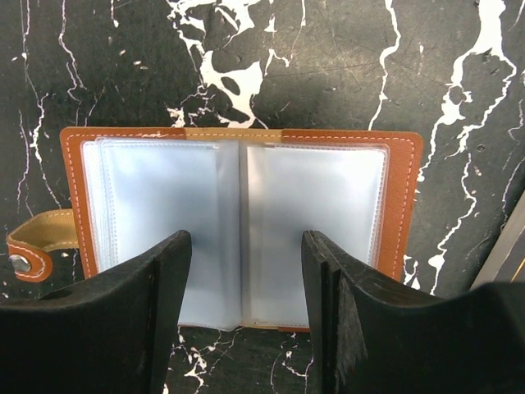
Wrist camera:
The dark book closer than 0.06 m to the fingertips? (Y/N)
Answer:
N.
